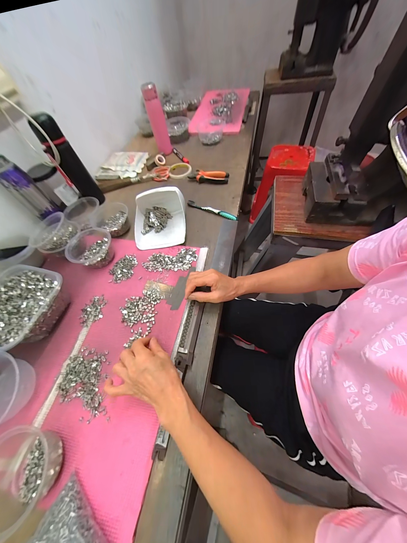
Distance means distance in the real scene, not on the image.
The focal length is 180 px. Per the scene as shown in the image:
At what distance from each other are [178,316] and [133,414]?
19.0 centimetres

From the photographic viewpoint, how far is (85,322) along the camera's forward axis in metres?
0.416

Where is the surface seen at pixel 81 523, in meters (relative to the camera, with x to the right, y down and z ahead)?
(-0.165, 0.341, 0.242)

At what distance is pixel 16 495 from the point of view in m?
0.275

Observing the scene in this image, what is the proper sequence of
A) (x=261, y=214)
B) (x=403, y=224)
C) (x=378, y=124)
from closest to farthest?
(x=403, y=224) → (x=378, y=124) → (x=261, y=214)

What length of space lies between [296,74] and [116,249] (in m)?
1.512

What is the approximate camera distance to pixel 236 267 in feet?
4.047

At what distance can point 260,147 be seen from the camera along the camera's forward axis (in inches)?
61.69

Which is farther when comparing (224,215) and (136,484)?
(224,215)

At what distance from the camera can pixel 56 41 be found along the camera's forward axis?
2.308ft

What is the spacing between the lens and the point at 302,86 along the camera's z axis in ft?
3.583

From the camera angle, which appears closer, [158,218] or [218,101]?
[158,218]

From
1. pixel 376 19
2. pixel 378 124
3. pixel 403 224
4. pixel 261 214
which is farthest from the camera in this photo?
pixel 376 19

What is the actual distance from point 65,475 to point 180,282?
0.374m

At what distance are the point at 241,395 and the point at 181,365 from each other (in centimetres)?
27.3

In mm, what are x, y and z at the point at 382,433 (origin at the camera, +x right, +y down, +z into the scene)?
(187, 169, 187)

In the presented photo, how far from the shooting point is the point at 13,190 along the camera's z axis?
482mm

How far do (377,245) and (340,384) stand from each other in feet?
0.726

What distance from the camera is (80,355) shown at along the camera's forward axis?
379 millimetres

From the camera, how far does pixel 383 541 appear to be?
0.142 meters

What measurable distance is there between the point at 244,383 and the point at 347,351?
13.04 inches

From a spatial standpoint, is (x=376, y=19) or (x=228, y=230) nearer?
(x=228, y=230)

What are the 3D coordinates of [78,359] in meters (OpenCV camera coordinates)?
(-0.264, 0.184, 0.375)
